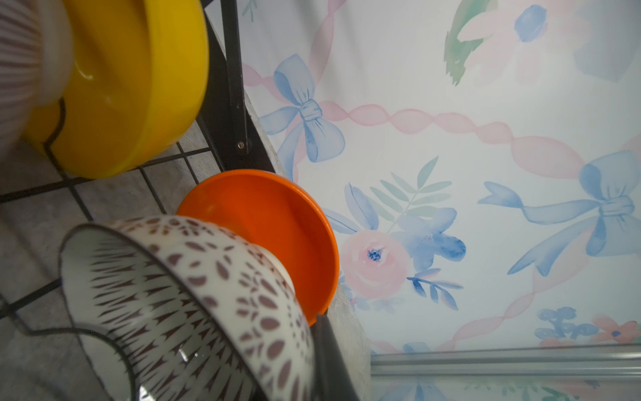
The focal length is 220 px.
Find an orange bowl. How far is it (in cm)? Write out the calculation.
Location: (250, 201)
Opposite edges: (211, 177), (337, 283)
Apparent size = √((337 − 211)² + (283 − 177)²) = 165 px
Physical size ≈ 9.7 cm
Distance from the camera = focal length × physical size / apparent size = 220 × 9.7 / 165 = 12.9 cm
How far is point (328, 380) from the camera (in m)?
0.062
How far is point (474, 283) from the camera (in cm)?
37.5
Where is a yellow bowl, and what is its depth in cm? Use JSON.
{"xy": [157, 109], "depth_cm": 8.2}
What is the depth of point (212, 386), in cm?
11.2
